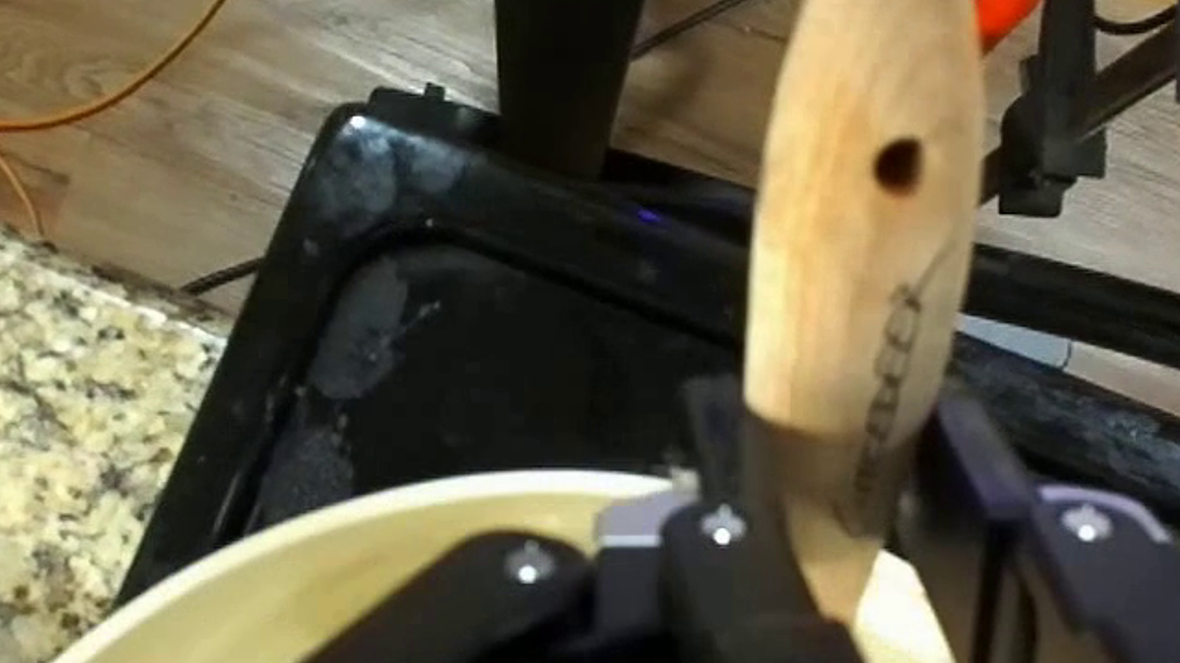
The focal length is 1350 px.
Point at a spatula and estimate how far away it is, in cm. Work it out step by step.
Pixel: (861, 233)
Opposite edges: (749, 249), (967, 276)
Size in the image = sqrt((967 - 749)^2 + (276 - 249)^2) = 220 px
Real size ≈ 2.4 cm
Distance = focal length * real size / size in the image = 1350 * 2.4 / 220 = 14.7 cm
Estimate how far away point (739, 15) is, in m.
1.336
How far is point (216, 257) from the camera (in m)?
1.265
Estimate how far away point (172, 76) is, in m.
1.281
